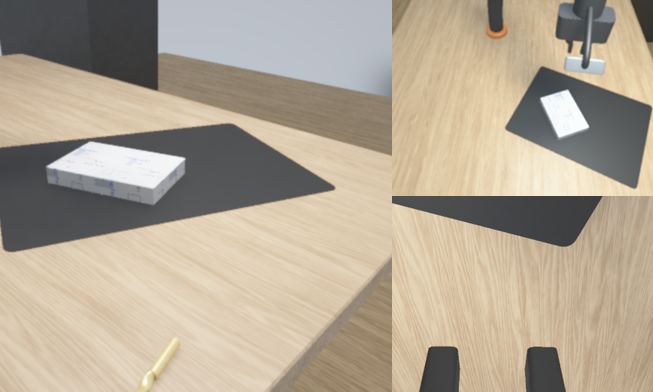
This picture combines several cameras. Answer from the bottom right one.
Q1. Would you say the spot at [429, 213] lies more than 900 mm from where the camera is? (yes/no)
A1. No.

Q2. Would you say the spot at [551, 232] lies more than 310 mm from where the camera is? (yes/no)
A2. Yes.

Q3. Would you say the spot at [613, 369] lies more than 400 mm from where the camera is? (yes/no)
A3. Yes.

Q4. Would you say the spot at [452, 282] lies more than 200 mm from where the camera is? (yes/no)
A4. Yes.

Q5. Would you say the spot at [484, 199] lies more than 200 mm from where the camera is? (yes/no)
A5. Yes.

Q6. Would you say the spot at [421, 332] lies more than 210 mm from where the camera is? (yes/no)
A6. Yes.

